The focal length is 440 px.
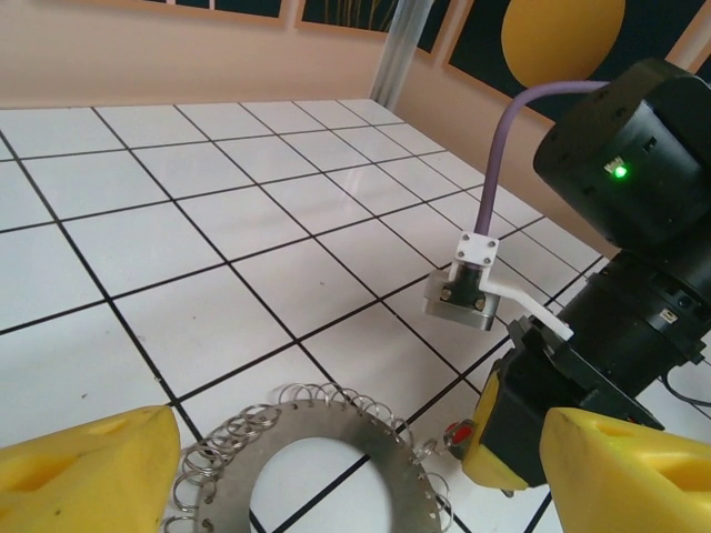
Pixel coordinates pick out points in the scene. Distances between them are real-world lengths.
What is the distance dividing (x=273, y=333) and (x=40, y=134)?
33.3 centimetres

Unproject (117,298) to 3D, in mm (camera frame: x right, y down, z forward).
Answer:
(-175, 22, 323)

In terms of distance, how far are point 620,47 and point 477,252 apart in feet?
1.892

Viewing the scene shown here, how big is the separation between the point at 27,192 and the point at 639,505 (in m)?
0.461

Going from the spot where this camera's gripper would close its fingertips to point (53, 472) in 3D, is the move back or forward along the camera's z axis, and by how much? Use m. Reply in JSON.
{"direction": "back", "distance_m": 0.021}

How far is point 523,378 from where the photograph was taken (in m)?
0.235

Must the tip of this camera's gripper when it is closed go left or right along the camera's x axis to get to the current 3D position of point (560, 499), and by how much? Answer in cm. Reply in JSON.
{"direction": "right", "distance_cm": 4.0}

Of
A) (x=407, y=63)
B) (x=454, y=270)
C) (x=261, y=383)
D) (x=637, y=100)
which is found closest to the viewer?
(x=637, y=100)

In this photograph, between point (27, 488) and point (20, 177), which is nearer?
point (27, 488)

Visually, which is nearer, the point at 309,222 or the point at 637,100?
the point at 637,100

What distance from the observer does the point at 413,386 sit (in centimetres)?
34.4

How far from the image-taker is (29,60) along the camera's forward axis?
47.0 centimetres

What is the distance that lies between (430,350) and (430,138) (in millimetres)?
572

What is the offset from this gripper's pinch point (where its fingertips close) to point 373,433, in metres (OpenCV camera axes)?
(0.013, 0.078, 0.204)

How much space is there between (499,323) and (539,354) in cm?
20.8

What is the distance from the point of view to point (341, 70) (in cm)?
78.6

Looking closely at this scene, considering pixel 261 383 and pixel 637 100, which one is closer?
pixel 637 100

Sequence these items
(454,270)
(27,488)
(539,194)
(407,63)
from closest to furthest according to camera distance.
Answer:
1. (27,488)
2. (454,270)
3. (539,194)
4. (407,63)

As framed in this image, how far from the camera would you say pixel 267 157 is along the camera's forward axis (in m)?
0.549

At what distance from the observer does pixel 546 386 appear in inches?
9.17

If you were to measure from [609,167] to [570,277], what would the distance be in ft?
1.342

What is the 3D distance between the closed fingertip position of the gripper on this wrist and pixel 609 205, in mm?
166

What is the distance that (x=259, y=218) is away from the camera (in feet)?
1.475

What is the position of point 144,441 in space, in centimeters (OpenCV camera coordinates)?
(-3.8, 3.2, 8.0)

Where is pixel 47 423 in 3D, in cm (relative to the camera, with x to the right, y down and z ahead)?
(-17.2, 8.7, 24.5)

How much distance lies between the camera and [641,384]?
0.219m

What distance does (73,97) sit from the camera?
51.2cm
